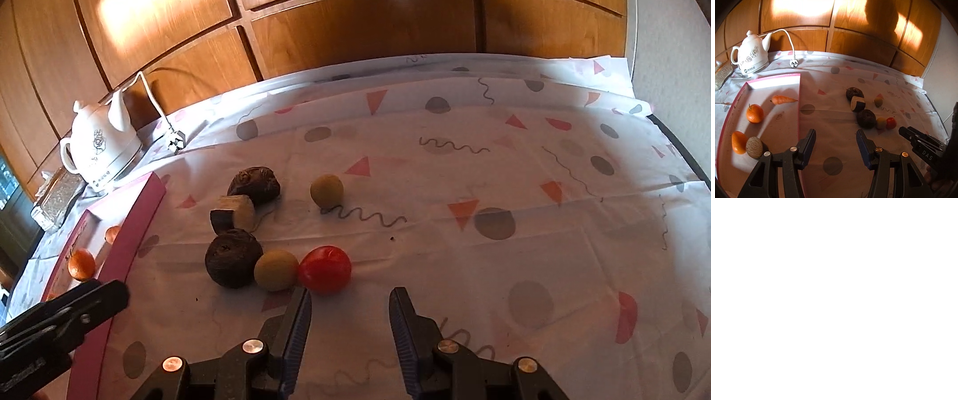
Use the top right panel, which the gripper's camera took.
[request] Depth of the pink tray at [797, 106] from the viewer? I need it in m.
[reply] 0.188
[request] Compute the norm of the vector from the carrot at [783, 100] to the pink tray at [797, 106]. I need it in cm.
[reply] 3.4
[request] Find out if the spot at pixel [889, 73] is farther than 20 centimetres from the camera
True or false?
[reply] True.
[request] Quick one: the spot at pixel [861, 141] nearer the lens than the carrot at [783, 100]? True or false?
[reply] True.
